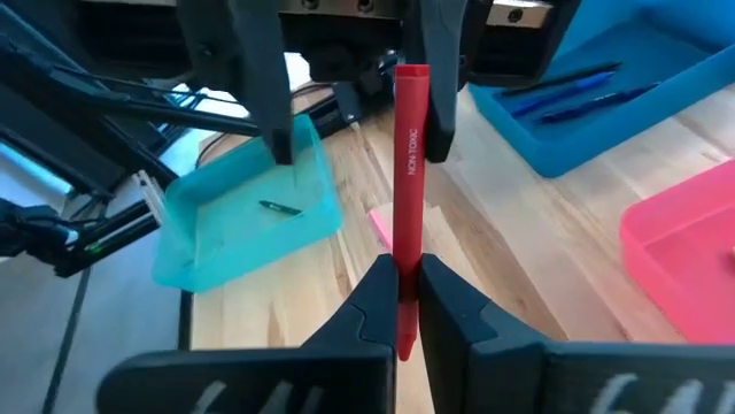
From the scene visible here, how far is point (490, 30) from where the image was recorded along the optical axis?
168 mm

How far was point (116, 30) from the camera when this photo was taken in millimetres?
136

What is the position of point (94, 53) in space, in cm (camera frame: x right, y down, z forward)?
(-10.0, -5.5, 13.1)

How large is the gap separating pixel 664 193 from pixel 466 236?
0.596ft

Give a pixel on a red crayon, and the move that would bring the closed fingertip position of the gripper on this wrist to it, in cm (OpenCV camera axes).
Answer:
[409,161], offset (-0.2, -3.0, -1.8)

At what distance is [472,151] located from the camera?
0.483 metres

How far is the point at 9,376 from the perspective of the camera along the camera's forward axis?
1.860m

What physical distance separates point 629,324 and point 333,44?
32.6 centimetres

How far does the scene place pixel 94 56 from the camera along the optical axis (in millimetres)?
132

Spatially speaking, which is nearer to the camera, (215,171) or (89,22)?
(89,22)

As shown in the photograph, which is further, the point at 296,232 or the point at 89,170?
the point at 89,170

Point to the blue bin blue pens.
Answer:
[574,86]

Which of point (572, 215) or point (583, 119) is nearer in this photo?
point (572, 215)

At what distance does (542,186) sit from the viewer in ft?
1.366

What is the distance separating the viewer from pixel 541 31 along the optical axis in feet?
0.543

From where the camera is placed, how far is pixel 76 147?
233.7 cm

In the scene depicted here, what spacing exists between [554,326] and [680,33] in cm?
39.6

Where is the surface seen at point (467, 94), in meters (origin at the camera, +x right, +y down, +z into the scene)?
(0.138, -0.165, 0.544)

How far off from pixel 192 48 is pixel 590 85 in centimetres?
48.2
